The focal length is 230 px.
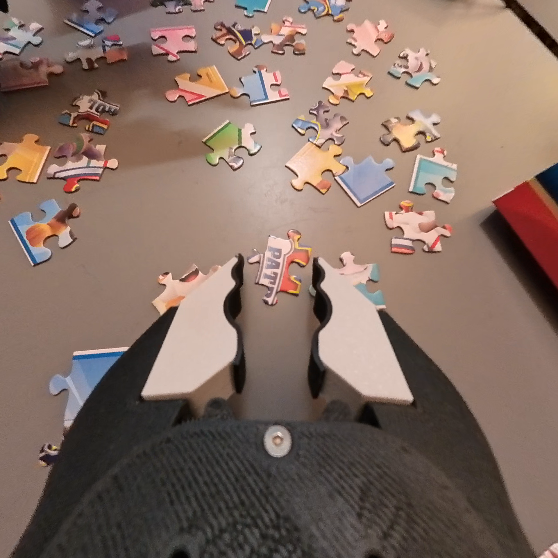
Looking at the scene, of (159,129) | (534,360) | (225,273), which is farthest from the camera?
(159,129)

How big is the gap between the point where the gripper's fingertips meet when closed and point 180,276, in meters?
0.071

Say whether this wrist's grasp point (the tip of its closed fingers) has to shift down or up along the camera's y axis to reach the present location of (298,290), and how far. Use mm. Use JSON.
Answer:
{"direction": "down", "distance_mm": 23}

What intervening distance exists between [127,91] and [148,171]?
88mm

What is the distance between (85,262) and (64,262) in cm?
1.4

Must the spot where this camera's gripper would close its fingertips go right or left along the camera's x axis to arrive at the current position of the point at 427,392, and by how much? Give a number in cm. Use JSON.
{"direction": "right", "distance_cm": 4.0}

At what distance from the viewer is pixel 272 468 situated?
0.151 ft

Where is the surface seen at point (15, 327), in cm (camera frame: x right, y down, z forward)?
(-17.1, 3.1, 15.2)

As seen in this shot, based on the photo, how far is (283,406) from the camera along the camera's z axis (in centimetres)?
14.5

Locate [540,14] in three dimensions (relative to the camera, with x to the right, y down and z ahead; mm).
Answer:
(277, -280, 248)

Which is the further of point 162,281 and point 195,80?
point 195,80

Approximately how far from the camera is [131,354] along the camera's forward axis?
7.3 cm

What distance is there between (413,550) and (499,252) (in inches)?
8.23

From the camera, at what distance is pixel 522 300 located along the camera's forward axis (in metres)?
0.166

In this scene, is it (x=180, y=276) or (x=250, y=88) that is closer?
(x=180, y=276)

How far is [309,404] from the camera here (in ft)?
0.477

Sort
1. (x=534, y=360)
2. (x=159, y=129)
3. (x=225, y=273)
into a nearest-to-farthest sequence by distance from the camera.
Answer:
(x=225, y=273), (x=534, y=360), (x=159, y=129)

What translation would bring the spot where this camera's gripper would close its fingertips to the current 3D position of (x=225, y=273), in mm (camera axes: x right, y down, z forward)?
(-26, 12, -39)

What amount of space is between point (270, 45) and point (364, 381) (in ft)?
0.993

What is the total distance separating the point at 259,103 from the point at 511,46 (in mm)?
263

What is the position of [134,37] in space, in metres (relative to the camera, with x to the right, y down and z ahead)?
(-0.137, -0.229, 0.222)

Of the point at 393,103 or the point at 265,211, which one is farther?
the point at 393,103

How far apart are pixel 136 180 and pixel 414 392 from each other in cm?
21.9

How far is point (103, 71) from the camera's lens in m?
0.211

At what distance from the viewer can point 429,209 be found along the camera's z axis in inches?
7.25

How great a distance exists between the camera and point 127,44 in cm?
22.0

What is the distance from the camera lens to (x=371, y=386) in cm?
6.4
